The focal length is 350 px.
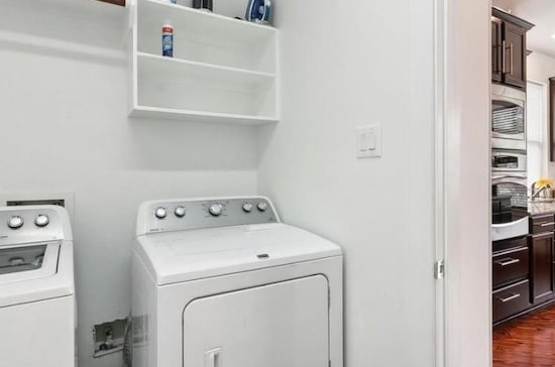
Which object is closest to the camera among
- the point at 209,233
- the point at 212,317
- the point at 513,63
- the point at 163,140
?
the point at 212,317

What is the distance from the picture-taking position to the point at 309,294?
1.28m

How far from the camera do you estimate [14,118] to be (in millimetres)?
1499

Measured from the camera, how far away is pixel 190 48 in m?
1.87

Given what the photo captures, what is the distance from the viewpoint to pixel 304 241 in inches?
55.5

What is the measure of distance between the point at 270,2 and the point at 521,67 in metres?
2.08

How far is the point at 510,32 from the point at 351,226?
7.66ft

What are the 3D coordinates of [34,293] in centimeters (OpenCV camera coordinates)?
(-58, 26, 86)

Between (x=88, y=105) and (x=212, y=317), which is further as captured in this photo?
(x=88, y=105)

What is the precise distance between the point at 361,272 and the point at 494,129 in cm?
185

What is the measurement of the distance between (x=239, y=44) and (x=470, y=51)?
51.6 inches

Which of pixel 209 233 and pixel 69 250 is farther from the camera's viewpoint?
pixel 209 233

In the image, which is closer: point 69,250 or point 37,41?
point 69,250

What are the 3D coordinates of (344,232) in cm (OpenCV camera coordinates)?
(27, 19, 141)

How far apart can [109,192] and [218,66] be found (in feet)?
2.72

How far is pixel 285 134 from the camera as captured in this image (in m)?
1.82

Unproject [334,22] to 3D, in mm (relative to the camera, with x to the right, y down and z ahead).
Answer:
(239, -676, 1446)

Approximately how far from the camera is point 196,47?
1.89 metres

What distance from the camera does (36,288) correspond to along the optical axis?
2.87ft

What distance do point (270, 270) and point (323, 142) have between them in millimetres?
619

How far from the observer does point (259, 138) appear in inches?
82.9

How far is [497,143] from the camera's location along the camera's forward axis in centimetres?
252

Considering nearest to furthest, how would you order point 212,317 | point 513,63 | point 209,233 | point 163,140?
point 212,317, point 209,233, point 163,140, point 513,63
